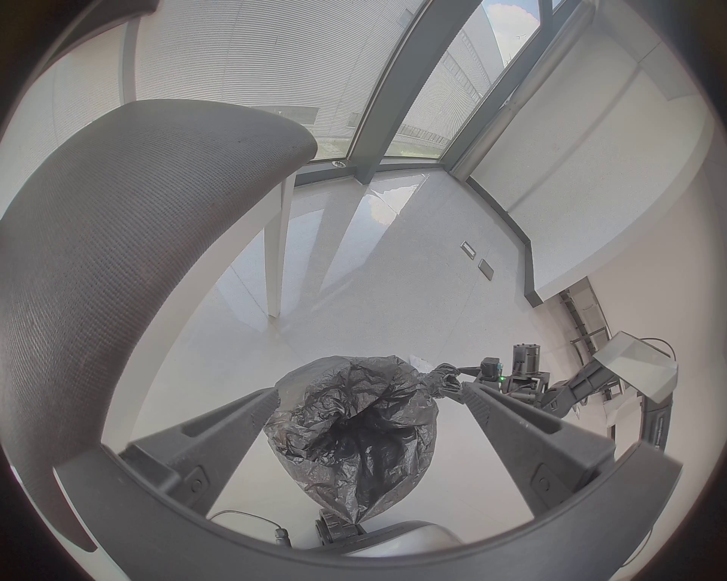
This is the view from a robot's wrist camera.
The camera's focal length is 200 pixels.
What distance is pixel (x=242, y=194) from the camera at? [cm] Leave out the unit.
10.3

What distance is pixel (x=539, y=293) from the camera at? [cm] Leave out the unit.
114.1

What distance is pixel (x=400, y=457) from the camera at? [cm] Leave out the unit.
24.6

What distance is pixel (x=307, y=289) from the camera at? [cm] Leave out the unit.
57.0

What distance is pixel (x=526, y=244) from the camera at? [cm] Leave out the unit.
189.2

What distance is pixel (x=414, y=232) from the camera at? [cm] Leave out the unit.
94.9

